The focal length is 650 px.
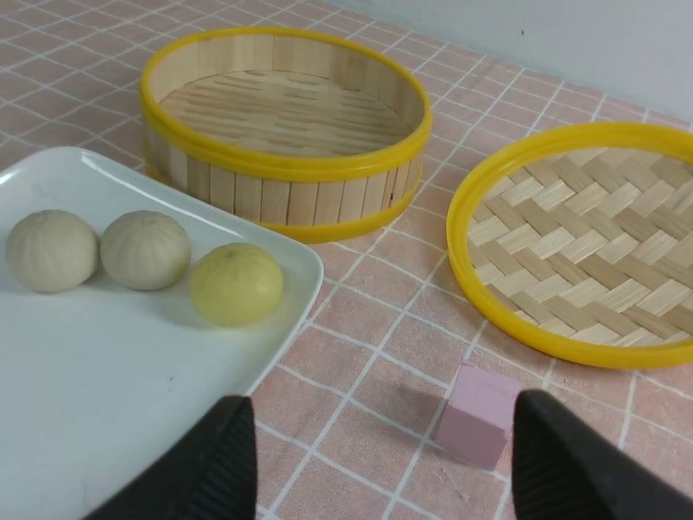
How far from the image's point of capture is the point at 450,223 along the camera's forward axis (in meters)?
0.490

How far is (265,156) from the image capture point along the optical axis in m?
0.432

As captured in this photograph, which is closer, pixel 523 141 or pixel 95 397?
pixel 95 397

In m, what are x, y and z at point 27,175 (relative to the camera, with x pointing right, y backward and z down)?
(-0.220, -0.460, -0.059)

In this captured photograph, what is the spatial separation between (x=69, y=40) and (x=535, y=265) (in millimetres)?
517

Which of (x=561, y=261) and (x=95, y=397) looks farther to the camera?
(x=561, y=261)

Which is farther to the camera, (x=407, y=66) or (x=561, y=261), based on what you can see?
(x=407, y=66)

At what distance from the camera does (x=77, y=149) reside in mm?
478

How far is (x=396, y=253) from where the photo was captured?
1.560 feet

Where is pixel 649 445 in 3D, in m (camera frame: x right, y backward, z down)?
(0.170, -0.366, 0.105)

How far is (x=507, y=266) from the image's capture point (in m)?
0.467

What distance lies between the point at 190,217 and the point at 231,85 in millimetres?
178

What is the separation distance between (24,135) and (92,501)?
0.344 metres

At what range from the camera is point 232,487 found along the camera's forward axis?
0.324 ft

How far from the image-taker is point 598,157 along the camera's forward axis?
521 millimetres

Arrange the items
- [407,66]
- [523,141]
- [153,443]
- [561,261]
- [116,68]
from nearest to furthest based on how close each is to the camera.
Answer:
[153,443] → [561,261] → [523,141] → [116,68] → [407,66]

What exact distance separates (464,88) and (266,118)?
0.259 meters

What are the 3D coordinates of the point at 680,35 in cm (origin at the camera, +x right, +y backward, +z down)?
(34.9, -68.7, -23.5)

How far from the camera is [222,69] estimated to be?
589 mm

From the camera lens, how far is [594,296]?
1.438 feet

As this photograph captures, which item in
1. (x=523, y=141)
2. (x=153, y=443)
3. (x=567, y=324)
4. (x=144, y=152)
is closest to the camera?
(x=153, y=443)

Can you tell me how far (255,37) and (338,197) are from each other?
0.218 metres

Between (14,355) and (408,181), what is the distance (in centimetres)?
28.9
